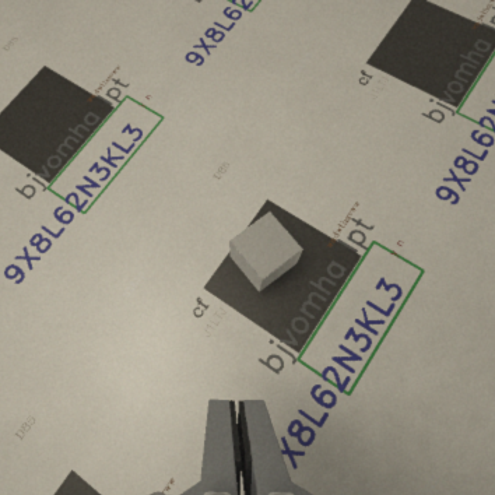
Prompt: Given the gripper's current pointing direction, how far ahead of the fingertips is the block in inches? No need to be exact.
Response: Around 3 inches.

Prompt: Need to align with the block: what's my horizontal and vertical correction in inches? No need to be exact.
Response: Right 1 inch; up 2 inches.

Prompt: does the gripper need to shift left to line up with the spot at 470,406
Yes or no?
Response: No.

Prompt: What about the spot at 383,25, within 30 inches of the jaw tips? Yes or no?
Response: Yes.

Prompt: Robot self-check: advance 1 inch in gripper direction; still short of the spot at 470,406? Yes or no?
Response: Yes.

